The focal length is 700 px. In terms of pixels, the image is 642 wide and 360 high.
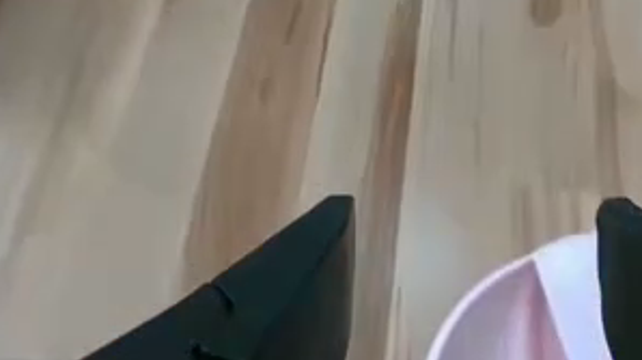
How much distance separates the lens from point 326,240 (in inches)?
3.55

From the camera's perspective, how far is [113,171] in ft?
1.076

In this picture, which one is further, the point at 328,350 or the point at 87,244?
the point at 87,244

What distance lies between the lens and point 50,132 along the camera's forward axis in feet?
1.111

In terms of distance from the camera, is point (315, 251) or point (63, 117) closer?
point (315, 251)

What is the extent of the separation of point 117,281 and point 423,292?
12.5cm

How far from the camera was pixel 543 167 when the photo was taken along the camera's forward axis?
1.030ft

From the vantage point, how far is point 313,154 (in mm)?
325

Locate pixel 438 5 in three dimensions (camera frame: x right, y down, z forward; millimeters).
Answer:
(62, -93, 361)

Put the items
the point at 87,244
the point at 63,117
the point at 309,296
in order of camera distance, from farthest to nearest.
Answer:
1. the point at 63,117
2. the point at 87,244
3. the point at 309,296

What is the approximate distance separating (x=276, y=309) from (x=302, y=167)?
250mm

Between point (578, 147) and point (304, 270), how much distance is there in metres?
0.267

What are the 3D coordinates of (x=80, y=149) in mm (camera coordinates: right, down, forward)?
(-107, -15, 333)

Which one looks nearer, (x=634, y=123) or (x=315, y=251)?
(x=315, y=251)

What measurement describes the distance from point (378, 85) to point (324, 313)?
0.261 meters

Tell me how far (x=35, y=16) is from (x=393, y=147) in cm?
19.6

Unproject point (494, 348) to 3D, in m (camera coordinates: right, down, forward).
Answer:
(0.067, 0.065, 0.270)

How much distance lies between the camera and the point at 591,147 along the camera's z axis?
1.039 ft

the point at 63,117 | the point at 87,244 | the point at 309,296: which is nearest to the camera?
the point at 309,296

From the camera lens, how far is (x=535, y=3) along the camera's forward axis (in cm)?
35.8

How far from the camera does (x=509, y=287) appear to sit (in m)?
0.273

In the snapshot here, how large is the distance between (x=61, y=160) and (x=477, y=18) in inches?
8.34

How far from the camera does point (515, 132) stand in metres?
0.323
